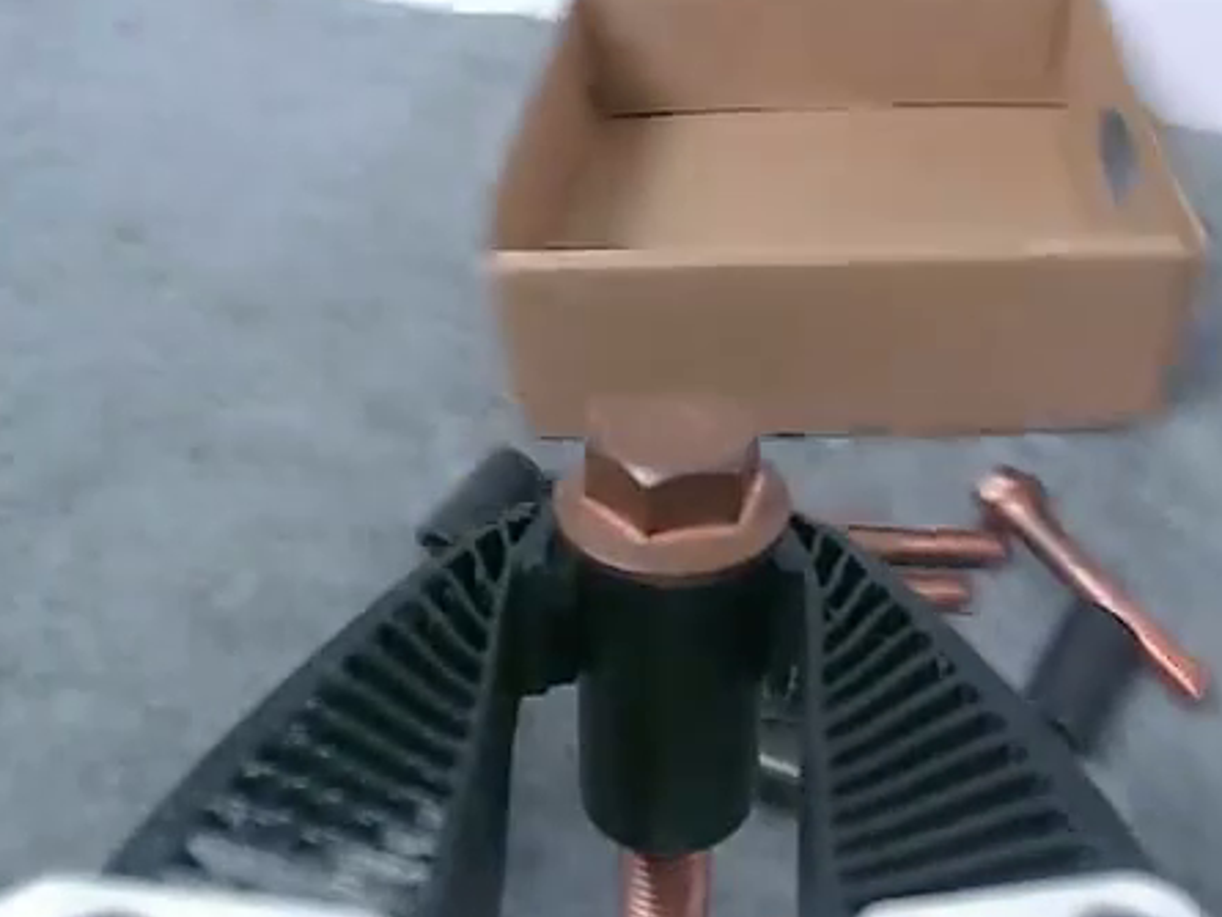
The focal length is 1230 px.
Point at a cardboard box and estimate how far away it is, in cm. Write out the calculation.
Position in the image: (838, 350)
Edge pixels: (496, 207), (1180, 185)
Apparent span = sqrt((1180 - 496)^2 + (207 - 185)^2) = 684 px
Physical span ≈ 19.8 cm
Depth = focal length * physical span / apparent span = 1230 * 19.8 / 684 = 35.6 cm
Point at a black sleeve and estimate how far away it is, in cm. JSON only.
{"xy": [663, 701], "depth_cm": 12.1}
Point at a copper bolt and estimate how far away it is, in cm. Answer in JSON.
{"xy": [668, 495], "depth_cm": 11.2}
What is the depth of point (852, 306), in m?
0.317
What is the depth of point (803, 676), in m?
0.103
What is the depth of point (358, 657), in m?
0.097
